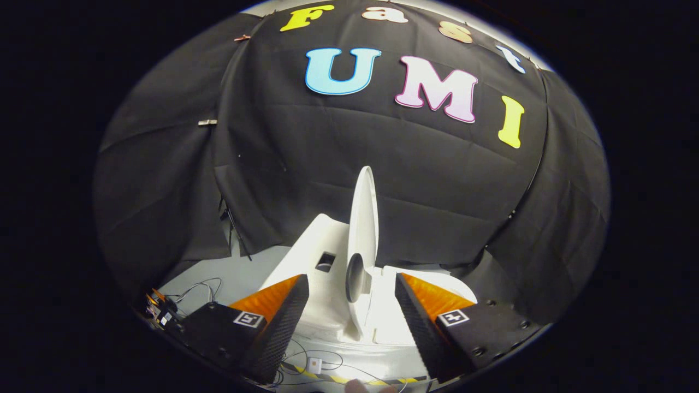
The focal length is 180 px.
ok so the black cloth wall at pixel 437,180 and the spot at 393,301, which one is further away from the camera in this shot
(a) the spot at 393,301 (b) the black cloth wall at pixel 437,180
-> (b) the black cloth wall at pixel 437,180
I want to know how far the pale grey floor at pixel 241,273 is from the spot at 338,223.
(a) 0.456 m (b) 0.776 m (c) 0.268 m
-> (b) 0.776 m
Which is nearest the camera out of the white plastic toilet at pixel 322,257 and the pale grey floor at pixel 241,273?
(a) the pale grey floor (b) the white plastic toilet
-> (b) the white plastic toilet
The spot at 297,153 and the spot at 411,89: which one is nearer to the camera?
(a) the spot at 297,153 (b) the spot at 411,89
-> (b) the spot at 411,89
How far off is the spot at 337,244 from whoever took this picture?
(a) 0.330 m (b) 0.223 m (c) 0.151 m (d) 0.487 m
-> (d) 0.487 m
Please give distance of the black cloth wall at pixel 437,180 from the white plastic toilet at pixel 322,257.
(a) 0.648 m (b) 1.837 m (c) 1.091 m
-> (a) 0.648 m
